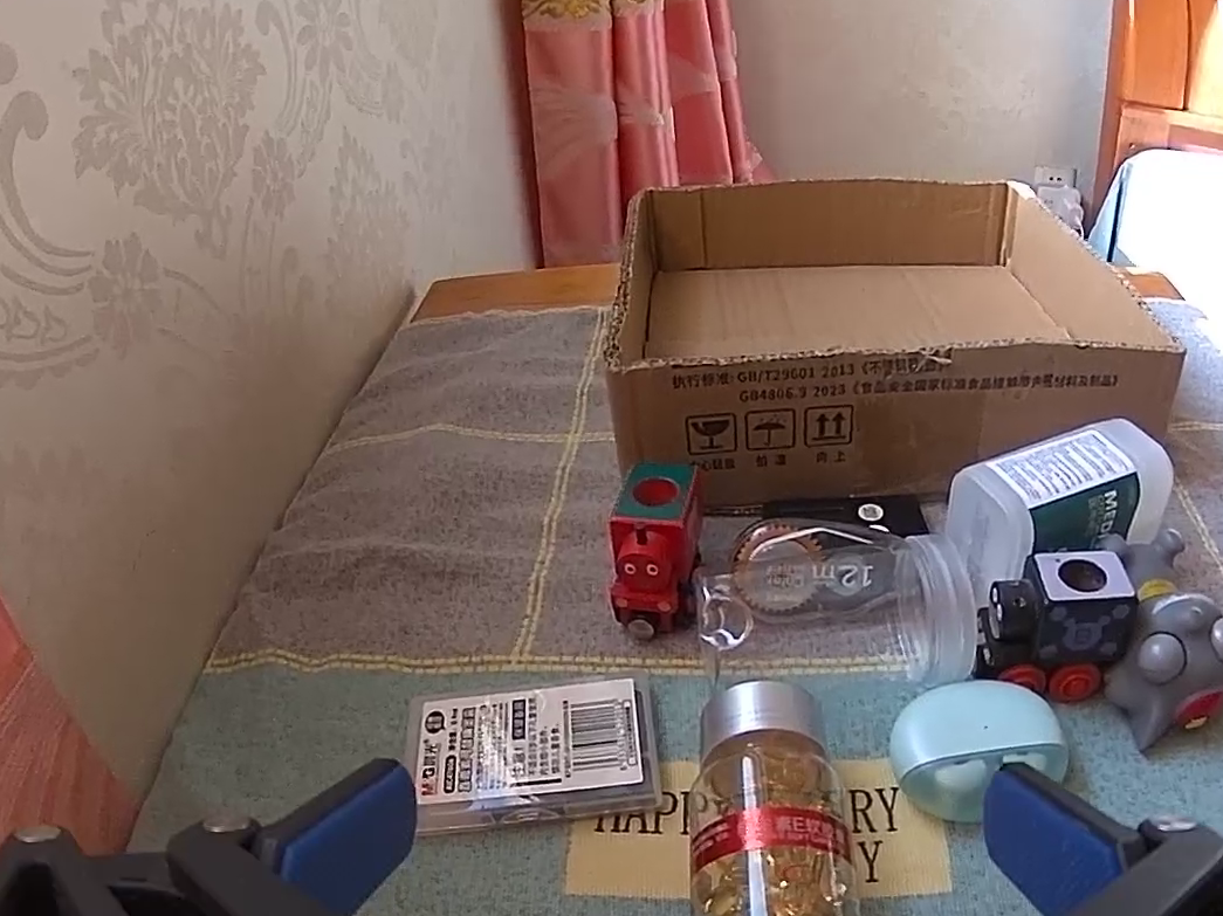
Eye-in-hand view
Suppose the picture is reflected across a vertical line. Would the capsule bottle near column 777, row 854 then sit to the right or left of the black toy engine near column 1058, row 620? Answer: right
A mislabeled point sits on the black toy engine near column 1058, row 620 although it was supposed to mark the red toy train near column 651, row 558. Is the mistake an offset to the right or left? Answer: right
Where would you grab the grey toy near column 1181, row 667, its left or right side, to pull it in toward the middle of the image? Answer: left
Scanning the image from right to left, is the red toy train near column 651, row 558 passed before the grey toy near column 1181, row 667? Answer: no
